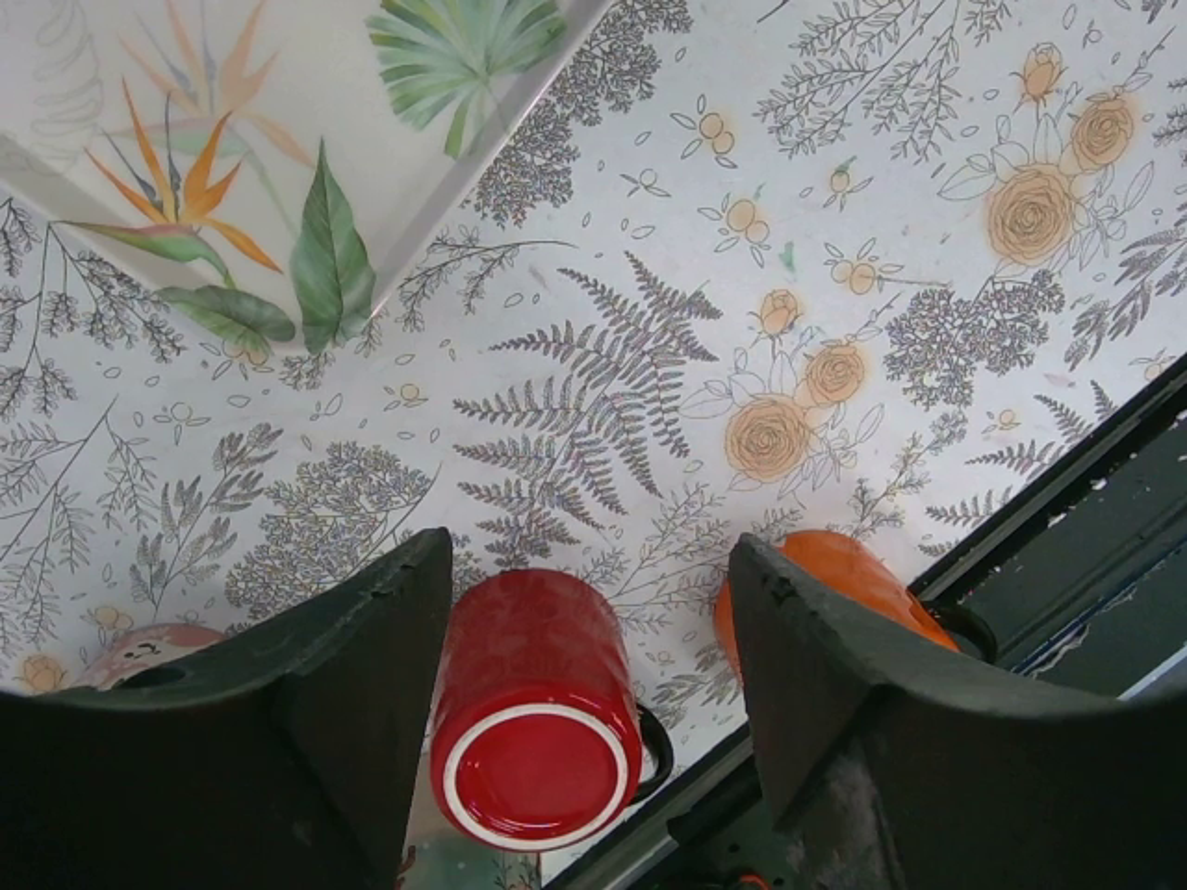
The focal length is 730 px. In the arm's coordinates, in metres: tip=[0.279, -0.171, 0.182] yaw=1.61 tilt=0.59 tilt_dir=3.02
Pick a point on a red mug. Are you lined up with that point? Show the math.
Red mug: at (542, 733)
Where the gripper would land: (549, 384)
Gap right in the picture ≈ -0.007 m
Gap up in the picture ≈ -0.114 m
Picture right, in the arm's axes = (cos(yaw), sin(yaw)) = (cos(1.61), sin(1.61)) = (-0.039, 0.999)
Picture up, in the arm's axes = (-sin(yaw), cos(yaw)) = (-0.999, -0.039)
Move = gap right · picture right + gap up · picture up = -0.007 · (-0.039, 0.999) + (-0.114) · (-0.999, -0.039) = (0.114, -0.003) m
Target = tip + move = (0.279, -0.171) + (0.114, -0.003) = (0.393, -0.174) m
Length of the move = √(0.114² + (-0.003)²) = 0.114 m
Lined up (within 0.02 m)? 0.114 ≥ 0.02, so no
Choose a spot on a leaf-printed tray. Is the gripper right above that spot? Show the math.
Leaf-printed tray: at (262, 156)
Where the gripper would land: (549, 384)
Gap right in the picture ≈ -0.108 m
Gap up in the picture ≈ 0.089 m
Picture right, in the arm's axes = (cos(yaw), sin(yaw)) = (cos(1.61), sin(1.61)) = (-0.039, 0.999)
Picture up, in the arm's axes = (-sin(yaw), cos(yaw)) = (-0.999, -0.039)
Move = gap right · picture right + gap up · picture up = -0.108 · (-0.039, 0.999) + 0.089 · (-0.999, -0.039) = (-0.085, -0.111) m
Target = tip + move = (0.279, -0.171) + (-0.085, -0.111) = (0.194, -0.282) m
Length of the move = √((-0.085)² + (-0.111)²) = 0.140 m
Lined up (within 0.02 m)? 0.140 ≥ 0.02, so no
